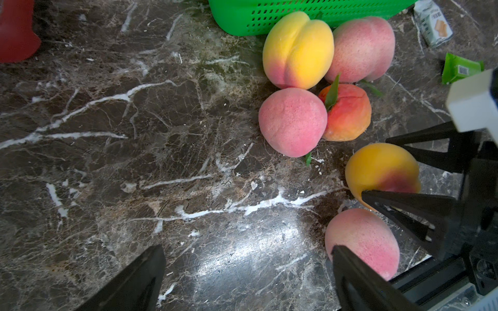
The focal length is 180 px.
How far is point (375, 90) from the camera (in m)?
0.269
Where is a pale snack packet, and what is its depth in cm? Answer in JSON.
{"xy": [433, 25], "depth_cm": 30.9}
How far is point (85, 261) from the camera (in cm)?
19.1
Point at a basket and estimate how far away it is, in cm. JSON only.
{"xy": [244, 17], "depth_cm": 20.5}
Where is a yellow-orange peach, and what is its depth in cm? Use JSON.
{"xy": [298, 50], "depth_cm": 18.7}
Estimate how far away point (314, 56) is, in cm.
18.9
